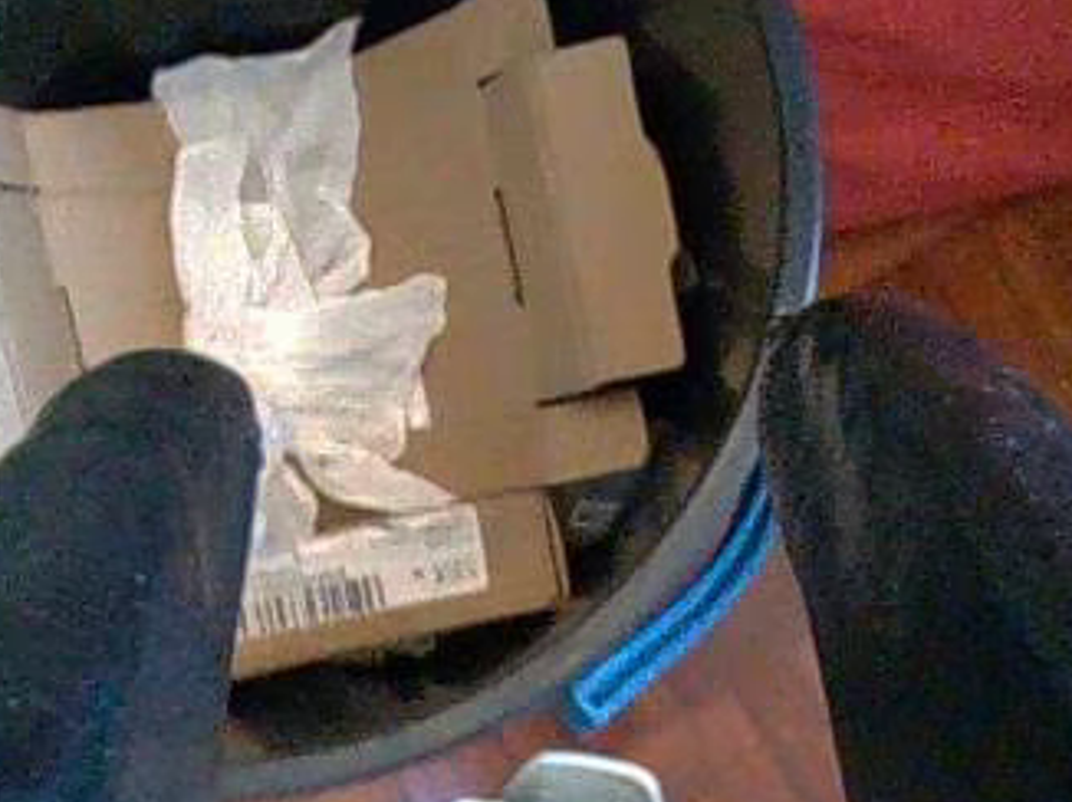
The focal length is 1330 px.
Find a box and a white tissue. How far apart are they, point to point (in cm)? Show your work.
Box: pixel (508, 162), depth ≈ 39.9 cm
White tissue: pixel (274, 251), depth ≈ 44.6 cm
Difference in the image plane ≈ 7.9 cm
Depth difference = 44.6 − 39.9 = 4.7 cm
Straight-line distance = √(difference in the image plane² + depth difference²) = √(7.9² + 4.7²) = 9.2 cm
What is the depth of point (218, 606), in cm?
8.2
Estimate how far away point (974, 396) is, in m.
0.075
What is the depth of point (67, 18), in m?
0.407
